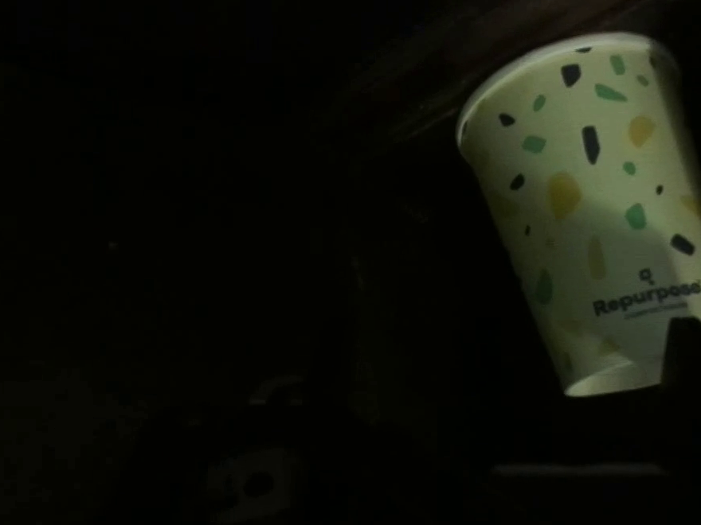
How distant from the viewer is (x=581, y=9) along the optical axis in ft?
0.66

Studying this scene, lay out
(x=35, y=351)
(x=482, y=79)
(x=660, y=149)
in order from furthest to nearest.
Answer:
(x=482, y=79) > (x=660, y=149) > (x=35, y=351)

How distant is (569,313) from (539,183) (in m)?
0.05

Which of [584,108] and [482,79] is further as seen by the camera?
[482,79]

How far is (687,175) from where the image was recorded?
0.19m

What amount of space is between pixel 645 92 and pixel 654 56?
0.02 meters

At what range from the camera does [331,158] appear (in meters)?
0.26

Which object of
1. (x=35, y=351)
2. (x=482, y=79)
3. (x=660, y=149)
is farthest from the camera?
(x=482, y=79)

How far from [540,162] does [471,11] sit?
0.188ft

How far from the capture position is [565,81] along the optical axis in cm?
20.3

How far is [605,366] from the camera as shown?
17.7 centimetres

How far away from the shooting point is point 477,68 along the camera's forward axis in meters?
0.22

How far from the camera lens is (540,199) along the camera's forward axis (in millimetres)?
199

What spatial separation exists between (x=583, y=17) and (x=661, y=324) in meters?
0.11

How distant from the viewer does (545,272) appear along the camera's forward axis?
196 mm

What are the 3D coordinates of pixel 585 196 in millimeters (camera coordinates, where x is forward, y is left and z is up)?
(189, -79, 22)

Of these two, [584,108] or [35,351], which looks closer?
[35,351]

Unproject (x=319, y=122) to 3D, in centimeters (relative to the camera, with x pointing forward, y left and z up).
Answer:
(24.4, 1.2, 5.8)

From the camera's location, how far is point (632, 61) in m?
0.20

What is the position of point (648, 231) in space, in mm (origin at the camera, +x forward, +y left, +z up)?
(179, -95, 10)

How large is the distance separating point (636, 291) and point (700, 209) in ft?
0.13

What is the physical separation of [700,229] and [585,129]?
0.165 ft

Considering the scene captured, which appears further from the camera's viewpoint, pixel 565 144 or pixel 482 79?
pixel 482 79
